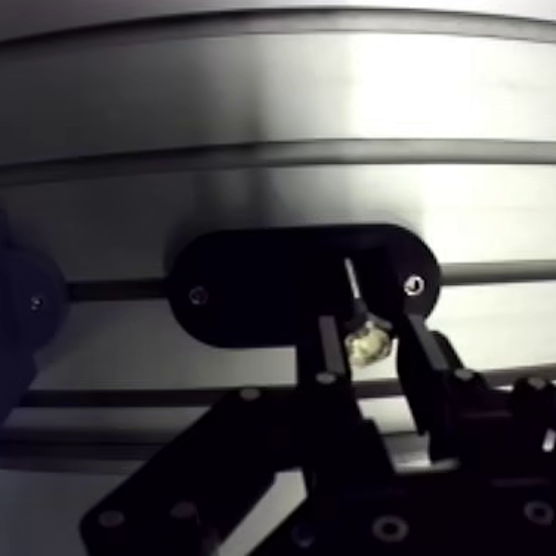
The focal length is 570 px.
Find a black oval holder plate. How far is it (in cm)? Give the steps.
Location: (258, 278)
Edge pixels: (169, 292), (439, 280)
Size in the image = sqrt((439 - 169)**2 + (292 - 280)**2) = 270 px
Actual size ~ 10.2 cm
Distance from the camera = focal length * actual size / size in the image = 570 * 10.2 / 270 = 21.5 cm
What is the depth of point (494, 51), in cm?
19.2
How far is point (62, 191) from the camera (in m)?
0.208
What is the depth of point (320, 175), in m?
0.208
